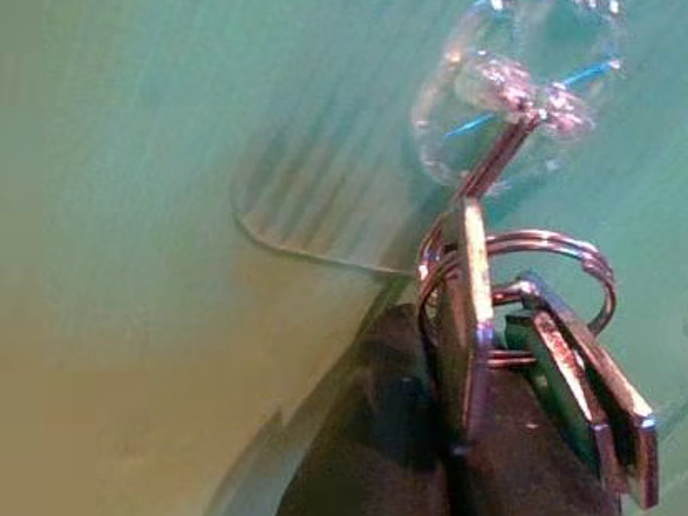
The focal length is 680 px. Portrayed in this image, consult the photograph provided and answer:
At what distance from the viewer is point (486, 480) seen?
0.07 meters

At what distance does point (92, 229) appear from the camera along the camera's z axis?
84 mm

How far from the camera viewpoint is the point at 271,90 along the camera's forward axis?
8.1 cm

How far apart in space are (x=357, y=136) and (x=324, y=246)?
0.02 meters

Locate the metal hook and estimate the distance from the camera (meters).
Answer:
(504, 156), 0.093 meters

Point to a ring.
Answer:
[524,264]

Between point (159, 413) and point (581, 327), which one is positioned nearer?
point (581, 327)

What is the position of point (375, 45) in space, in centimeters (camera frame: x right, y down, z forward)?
(0.4, -2.6, 8.3)

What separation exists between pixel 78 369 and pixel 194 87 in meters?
0.04

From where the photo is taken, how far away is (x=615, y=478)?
0.221ft

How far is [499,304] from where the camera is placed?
9.1 cm

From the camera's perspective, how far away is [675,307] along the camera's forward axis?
0.14m

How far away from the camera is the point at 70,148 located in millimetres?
78

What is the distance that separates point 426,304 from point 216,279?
29 mm

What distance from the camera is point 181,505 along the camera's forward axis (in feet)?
0.39

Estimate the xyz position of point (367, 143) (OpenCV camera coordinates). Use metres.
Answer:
(0.003, -0.015, 0.089)

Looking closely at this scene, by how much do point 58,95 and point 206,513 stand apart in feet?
0.27

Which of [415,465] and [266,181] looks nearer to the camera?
[415,465]

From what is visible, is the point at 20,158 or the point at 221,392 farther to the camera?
the point at 221,392
